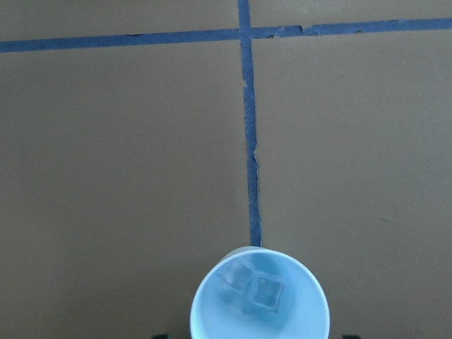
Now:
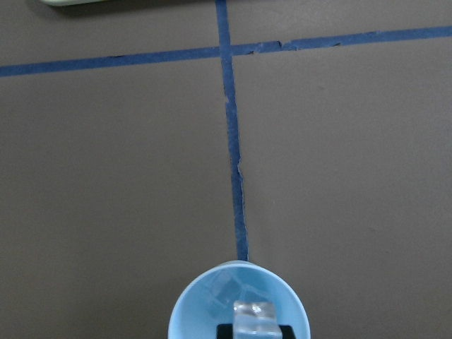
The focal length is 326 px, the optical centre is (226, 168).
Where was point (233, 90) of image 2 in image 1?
[251, 75]
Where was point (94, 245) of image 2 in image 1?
[107, 226]
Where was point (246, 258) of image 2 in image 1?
[260, 244]
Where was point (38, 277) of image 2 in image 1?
[51, 257]
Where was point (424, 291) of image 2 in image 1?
[433, 281]
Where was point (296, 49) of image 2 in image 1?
[318, 34]
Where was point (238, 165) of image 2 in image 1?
[254, 151]
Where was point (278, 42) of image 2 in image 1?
[299, 27]
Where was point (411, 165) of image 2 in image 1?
[427, 157]
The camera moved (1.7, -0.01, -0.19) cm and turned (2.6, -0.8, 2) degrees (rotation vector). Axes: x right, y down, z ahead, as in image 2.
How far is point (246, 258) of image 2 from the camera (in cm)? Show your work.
Match in image 1: (260, 244)
Lens distortion: small
Corrected for the turn = (260, 244) rotated by (-2.6, 0.8, -2) degrees = (268, 259)
Shift in x = 268 - 246 = 22 px
Pixels from centre = 268 - 226 = 42 px
Depth = (focal length × move right - pixels from centre × move ahead) / shift = (326 × 1.7 - 42 × (-0.19)) / 22 = (554.2 - (-7.98)) / 22 = 562.18 / 22 = 25.6 cm
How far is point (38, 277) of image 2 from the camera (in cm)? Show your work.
Match in image 1: (51, 257)
Lens distortion: small
Corrected for the turn = (51, 257) rotated by (-2.6, 0.8, -2) degrees = (58, 278)
Shift in x = 58 - 38 = 20 px
Pixels from centre = 58 - 226 = -168 px
Depth = (focal length × move right - pixels from centre × move ahead) / shift = (326 × 1.7 - (-168) × (-0.19)) / 20 = (554.2 - 31.92) / 20 = 522.28 / 20 = 26.1 cm
